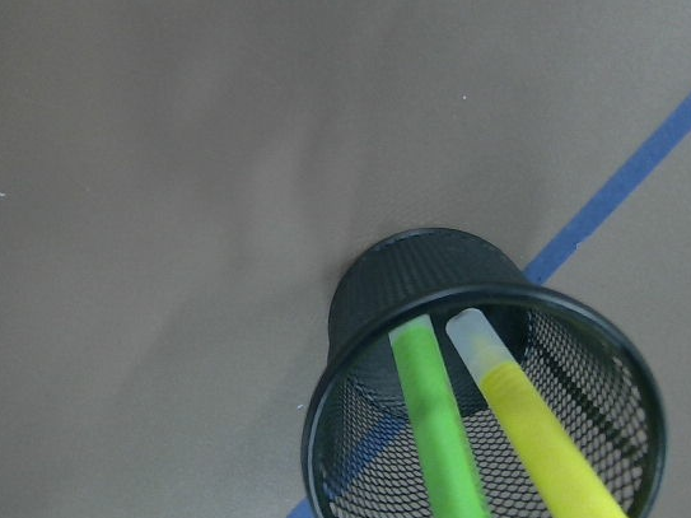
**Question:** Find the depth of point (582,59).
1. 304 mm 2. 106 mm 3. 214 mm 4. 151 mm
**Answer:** 3

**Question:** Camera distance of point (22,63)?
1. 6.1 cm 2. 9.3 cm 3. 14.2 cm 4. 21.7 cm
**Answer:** 4

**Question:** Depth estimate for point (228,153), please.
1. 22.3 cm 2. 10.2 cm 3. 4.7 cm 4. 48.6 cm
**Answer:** 1

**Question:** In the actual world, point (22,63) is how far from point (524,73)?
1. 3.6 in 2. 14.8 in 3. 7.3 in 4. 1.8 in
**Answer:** 3

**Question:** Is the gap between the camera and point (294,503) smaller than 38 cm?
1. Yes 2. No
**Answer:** 1

